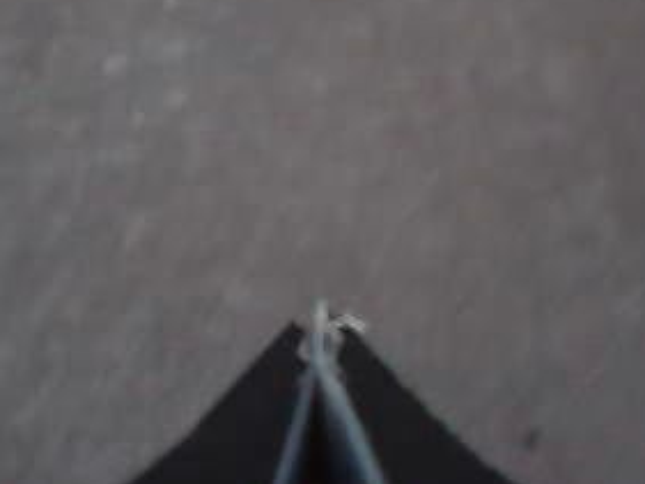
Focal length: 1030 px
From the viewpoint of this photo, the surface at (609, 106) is 0.485 m away.
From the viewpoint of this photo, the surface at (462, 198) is 0.429 m away.
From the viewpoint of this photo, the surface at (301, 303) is 0.378 m away.
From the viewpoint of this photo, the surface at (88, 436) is 0.331 m away.
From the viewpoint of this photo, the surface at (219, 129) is 0.478 m away.
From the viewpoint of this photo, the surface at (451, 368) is 0.351 m away.
